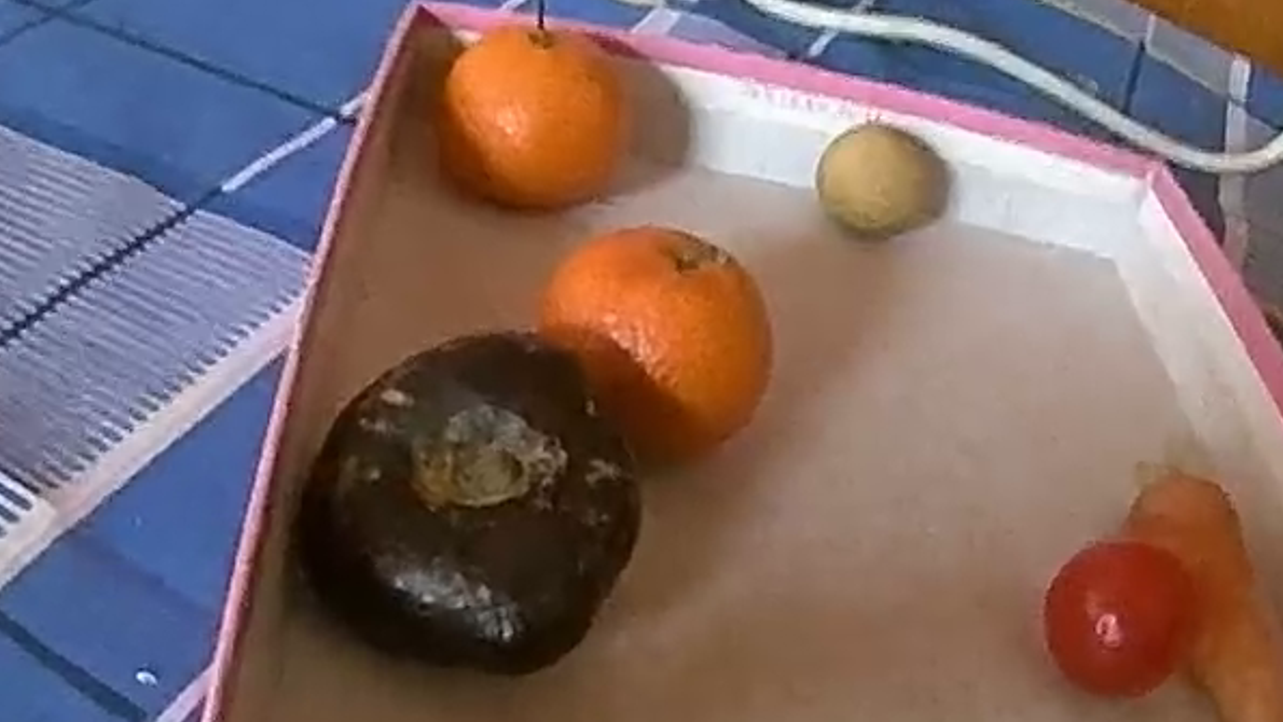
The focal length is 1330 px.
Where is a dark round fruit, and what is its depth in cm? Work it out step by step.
Location: (464, 520)
Edges: (395, 651), (558, 348)
Size in pixels = sqrt((558 - 395)^2 + (651 - 348)^2) = 344 px
Physical size: about 5.0 cm
Depth = focal length * physical size / size in pixels = 1330 * 5.0 / 344 = 19.3 cm
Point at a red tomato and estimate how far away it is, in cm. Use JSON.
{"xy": [1122, 608], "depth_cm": 19.7}
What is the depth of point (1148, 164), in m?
0.297
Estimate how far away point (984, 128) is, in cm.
29.5
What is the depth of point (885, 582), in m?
0.219
